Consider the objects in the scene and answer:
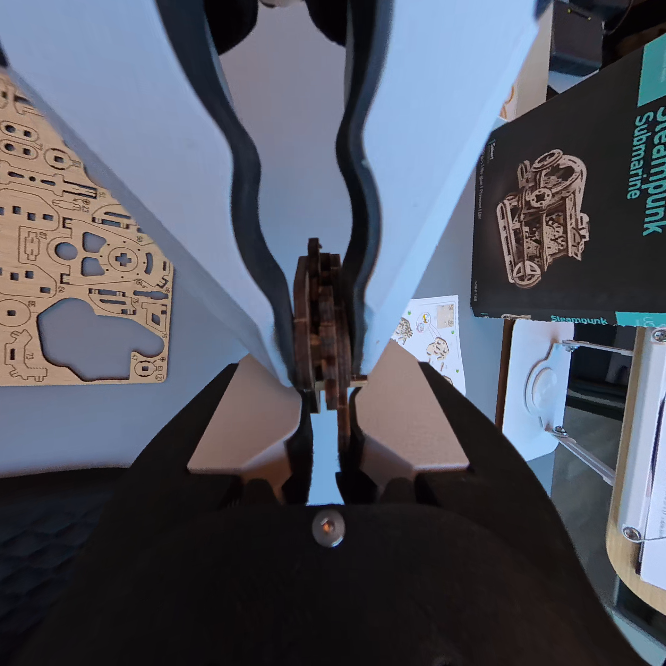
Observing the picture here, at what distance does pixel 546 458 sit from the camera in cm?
46.1

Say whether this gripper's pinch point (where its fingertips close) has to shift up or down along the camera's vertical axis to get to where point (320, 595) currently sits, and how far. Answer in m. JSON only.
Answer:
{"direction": "down", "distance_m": 0.053}

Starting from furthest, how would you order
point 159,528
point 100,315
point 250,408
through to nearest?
point 100,315
point 250,408
point 159,528

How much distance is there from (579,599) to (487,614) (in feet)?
0.059

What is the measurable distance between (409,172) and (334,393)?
1.92 inches

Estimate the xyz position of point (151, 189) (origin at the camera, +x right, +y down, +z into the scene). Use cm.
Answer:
(-2.6, -2.0, 4.0)

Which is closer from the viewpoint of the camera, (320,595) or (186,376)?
(320,595)

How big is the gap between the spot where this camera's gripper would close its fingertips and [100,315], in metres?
0.147

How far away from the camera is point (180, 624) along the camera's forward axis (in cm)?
4.0

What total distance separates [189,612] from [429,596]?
0.117ft

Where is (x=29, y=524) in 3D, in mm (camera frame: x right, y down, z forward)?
(-170, 107, 156)

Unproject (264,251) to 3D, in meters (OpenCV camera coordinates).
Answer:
(-0.014, -0.016, 0.056)

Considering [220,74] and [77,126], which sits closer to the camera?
[77,126]

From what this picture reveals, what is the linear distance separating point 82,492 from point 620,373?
1.460 metres

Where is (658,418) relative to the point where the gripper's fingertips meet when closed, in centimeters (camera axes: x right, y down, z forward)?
(30.7, 9.3, 10.9)

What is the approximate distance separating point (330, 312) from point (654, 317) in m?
0.273

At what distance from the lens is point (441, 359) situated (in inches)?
12.61

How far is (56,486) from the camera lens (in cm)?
16.6

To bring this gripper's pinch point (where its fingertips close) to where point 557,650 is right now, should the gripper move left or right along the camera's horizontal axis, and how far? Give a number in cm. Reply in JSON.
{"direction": "right", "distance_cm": 3.2}

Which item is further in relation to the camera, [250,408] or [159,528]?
[250,408]

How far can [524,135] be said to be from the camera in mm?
271

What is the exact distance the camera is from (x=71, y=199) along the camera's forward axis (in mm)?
163

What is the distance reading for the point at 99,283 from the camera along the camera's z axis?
173 mm

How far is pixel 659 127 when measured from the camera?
0.636ft

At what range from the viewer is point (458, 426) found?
7.3cm

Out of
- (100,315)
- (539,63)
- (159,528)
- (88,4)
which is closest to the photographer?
(88,4)

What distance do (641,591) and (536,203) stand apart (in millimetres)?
393
